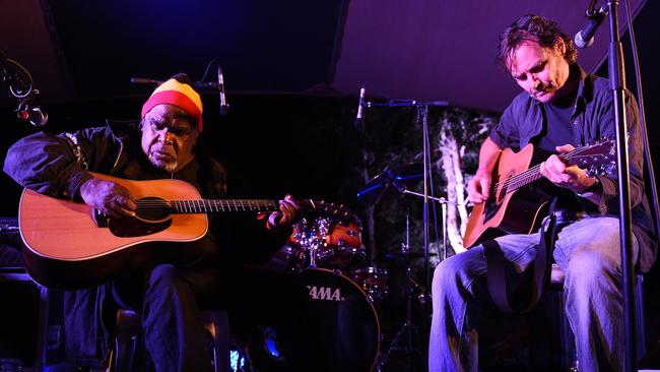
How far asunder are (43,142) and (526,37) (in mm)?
2704

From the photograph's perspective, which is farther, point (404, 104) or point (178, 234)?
point (404, 104)

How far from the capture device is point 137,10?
17.0 feet

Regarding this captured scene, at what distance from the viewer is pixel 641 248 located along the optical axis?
2381mm

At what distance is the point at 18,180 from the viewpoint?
287 centimetres

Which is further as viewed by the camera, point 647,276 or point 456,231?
point 456,231

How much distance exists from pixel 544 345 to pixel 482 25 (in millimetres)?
3205

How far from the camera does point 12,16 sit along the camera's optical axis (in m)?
4.89

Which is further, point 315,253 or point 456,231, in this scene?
point 456,231

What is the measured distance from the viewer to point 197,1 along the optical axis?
203 inches

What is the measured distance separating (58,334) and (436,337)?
8.71ft

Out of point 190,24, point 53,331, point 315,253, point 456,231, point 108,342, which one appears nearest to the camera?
point 108,342

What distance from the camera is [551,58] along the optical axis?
2754 millimetres

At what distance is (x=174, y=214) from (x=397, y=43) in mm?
3703

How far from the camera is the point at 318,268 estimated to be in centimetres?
408

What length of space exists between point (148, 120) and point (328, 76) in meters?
3.45

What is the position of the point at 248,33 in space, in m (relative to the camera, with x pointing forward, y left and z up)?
(5.67, 0.88, 1.64)

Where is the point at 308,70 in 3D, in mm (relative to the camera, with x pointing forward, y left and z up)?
(6383, 264, 1392)

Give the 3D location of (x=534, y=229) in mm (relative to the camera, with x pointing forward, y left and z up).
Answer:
(2863, -1108, -234)

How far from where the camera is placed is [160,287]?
9.14 ft

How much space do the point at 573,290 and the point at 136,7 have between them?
4627 mm

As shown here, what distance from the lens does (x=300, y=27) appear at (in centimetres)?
567

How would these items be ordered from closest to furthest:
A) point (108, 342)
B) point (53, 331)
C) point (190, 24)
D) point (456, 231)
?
point (108, 342) → point (53, 331) → point (190, 24) → point (456, 231)
